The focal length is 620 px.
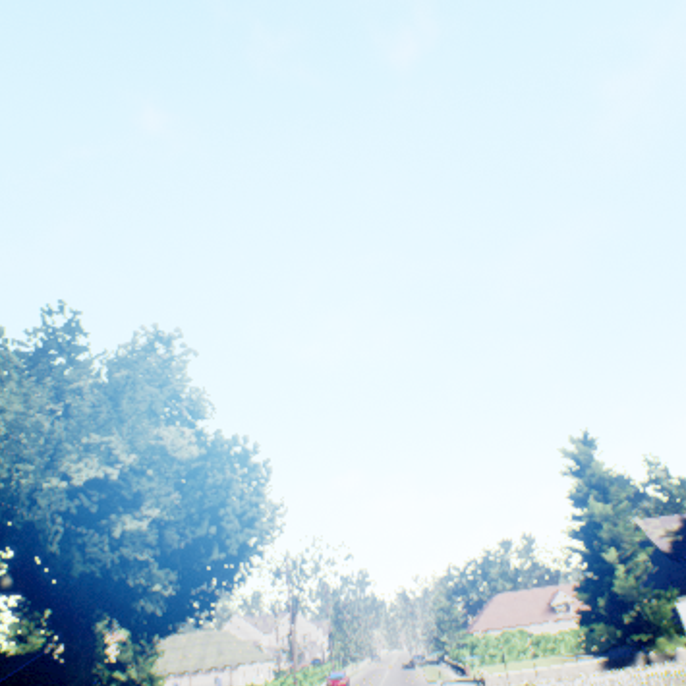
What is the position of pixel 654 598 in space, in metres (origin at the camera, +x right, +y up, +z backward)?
(21.47, -17.77, -42.26)

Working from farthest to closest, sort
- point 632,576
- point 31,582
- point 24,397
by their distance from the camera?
1. point 632,576
2. point 24,397
3. point 31,582

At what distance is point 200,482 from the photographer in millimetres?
30361

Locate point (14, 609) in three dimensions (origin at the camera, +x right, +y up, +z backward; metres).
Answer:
(-14.04, -11.50, -26.36)

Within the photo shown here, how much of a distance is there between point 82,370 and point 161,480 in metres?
9.97

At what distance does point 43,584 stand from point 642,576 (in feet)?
125

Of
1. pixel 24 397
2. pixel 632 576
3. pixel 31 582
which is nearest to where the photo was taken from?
pixel 31 582

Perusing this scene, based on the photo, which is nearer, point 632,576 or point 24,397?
point 24,397

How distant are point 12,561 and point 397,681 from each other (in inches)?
1845

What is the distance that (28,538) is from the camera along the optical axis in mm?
25311

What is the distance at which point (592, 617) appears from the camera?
4268 cm

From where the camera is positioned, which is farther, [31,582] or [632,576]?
[632,576]

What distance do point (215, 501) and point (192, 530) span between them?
2.10m

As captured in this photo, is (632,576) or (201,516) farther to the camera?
(632,576)

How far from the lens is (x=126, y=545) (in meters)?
26.4

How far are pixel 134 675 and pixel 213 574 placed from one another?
2294cm

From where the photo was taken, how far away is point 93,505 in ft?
78.8

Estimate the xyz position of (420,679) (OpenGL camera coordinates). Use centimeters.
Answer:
(745, -3265, -5909)

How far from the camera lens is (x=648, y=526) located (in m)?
60.1

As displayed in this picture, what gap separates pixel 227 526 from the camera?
99.0 feet

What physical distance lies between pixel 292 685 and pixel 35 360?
37.7 metres

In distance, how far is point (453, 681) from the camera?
164ft

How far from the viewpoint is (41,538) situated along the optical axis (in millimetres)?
23901
